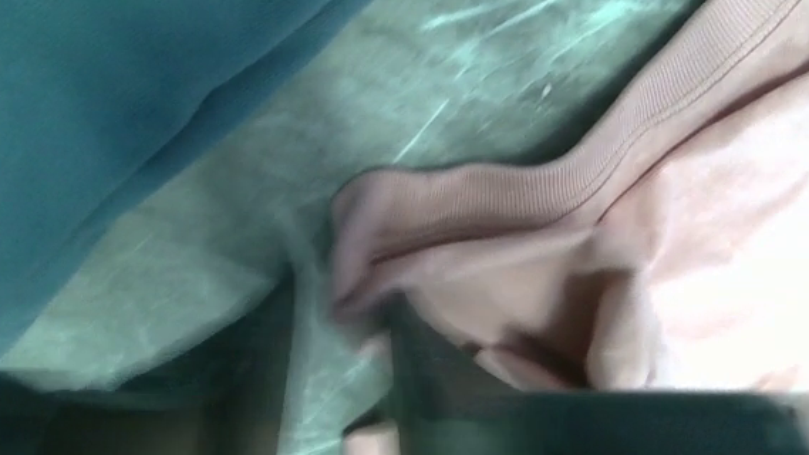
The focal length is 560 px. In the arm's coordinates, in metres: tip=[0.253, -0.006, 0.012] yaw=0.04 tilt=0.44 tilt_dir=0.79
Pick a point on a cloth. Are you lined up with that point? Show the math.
Cloth: pixel (107, 17)
Going straight down, the gripper lands at: (339, 280)
Gap right in the picture: about -0.040 m
Gap up in the picture: about 0.076 m
Picture right, in the arm's axes = (cos(yaw), sin(yaw)) = (cos(0.04), sin(0.04)) = (0.999, 0.040)
Picture up, in the arm's axes = (-sin(yaw), cos(yaw)) = (-0.040, 0.999)
Move = gap right * picture right + gap up * picture up = -0.040 * (0.999, 0.040) + 0.076 * (-0.040, 0.999) = (-0.043, 0.074) m
Target = tip + move = (0.253, -0.006) + (-0.043, 0.074) = (0.210, 0.068) m
Length of the move = sqrt((-0.043)^2 + 0.074^2) = 0.086 m
Lined up (within 0.02 m)? 0.086 >= 0.02, so no
